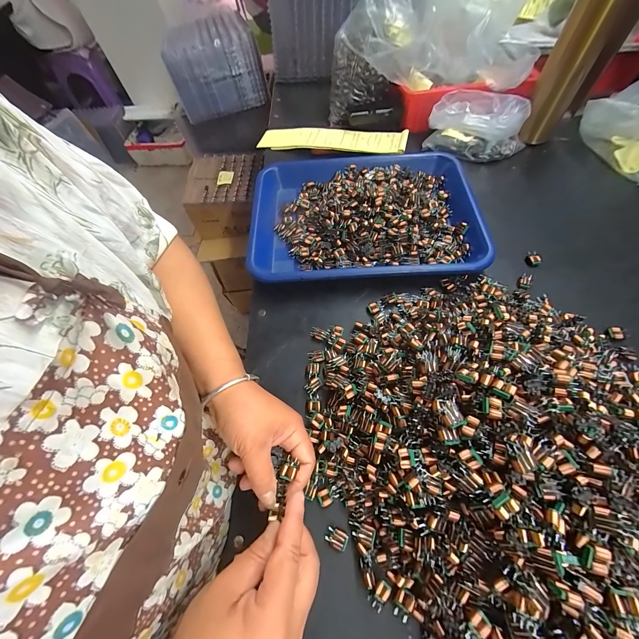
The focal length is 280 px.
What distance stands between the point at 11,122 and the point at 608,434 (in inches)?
17.12

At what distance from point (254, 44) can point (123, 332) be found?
92.0 cm

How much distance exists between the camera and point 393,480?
24.3cm

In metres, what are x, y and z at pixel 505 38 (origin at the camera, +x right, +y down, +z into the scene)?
(0.314, -0.473, 0.479)

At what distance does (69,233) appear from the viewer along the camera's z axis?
6.89 inches

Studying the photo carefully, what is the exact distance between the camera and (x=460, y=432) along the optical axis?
22.9cm

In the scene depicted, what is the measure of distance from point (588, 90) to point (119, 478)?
2.800 feet

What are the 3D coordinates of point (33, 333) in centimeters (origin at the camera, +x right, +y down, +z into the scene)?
(-15.5, 0.7, 15.5)

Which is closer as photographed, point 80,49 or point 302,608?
point 302,608

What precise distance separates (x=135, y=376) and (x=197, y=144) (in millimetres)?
984

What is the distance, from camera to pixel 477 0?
1.579 feet

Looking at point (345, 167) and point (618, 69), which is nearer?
point (345, 167)

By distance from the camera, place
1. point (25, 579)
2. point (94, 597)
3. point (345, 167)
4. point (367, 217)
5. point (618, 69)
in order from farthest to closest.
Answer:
point (618, 69)
point (345, 167)
point (367, 217)
point (94, 597)
point (25, 579)

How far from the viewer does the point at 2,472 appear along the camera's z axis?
0.128 m

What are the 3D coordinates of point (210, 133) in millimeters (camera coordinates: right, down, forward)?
(-350, -597, 915)

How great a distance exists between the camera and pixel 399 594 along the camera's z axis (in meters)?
0.242

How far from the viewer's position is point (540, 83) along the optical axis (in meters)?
0.486

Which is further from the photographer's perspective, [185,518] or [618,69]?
[618,69]

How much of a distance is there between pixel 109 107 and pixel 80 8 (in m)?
0.392

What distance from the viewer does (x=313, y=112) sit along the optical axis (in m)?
0.697

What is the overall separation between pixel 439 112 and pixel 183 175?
1.712 metres

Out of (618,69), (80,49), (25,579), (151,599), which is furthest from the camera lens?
(80,49)

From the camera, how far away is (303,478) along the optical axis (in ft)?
0.838
